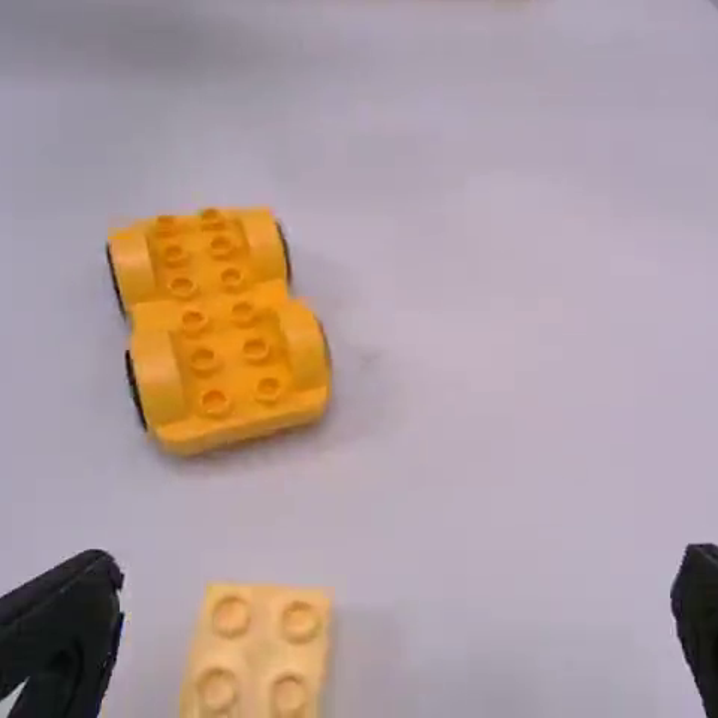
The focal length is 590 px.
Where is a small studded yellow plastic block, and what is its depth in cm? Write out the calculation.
Pixel: (258, 660)
Edge pixels: (190, 650), (328, 650)
Apparent size = 328 - 190 = 138 px
Actual size ≈ 3.2 cm
Distance from the camera = focal length × actual size / apparent size = 590 × 3.2 / 138 = 13.7 cm
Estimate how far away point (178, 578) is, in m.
0.164
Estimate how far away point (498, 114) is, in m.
0.343
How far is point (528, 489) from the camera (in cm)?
19.8
